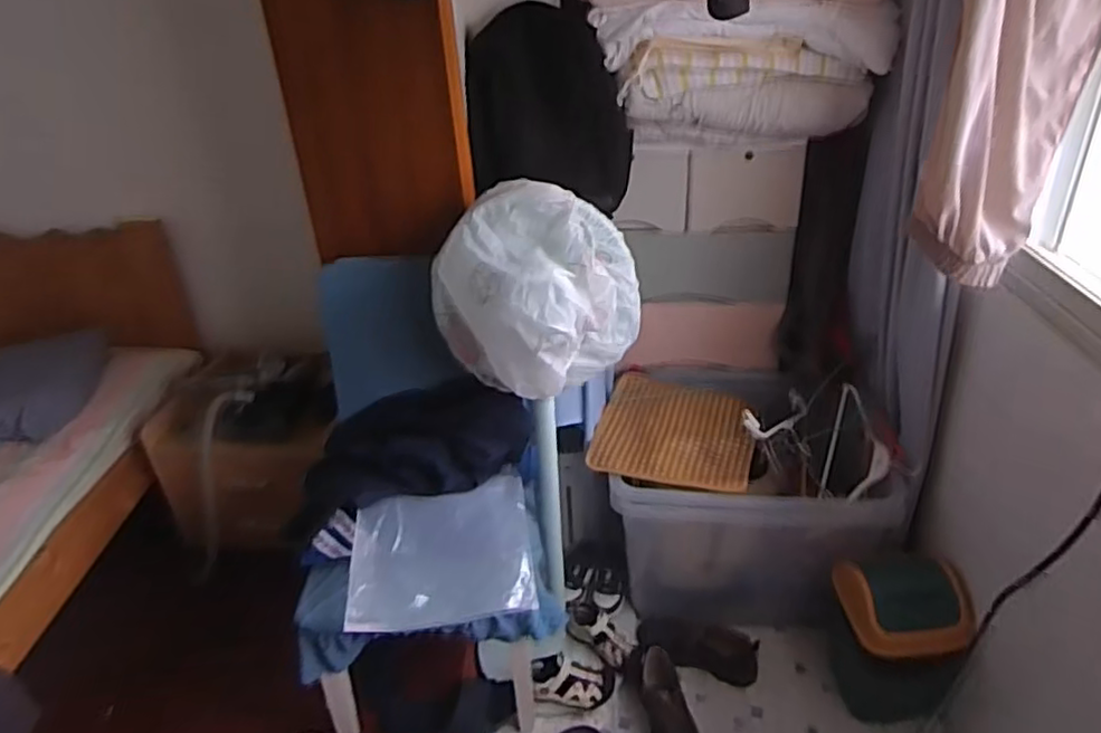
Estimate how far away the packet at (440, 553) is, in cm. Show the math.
Opposite edges: (349, 561), (532, 561)
Real size ~ 36.4 cm
Size in the image = 532 - 349 = 183 px
Focal length ~ 710 px
Distance from the camera = focal length * real size / size in the image = 710 * 36.4 / 183 = 141.2 cm
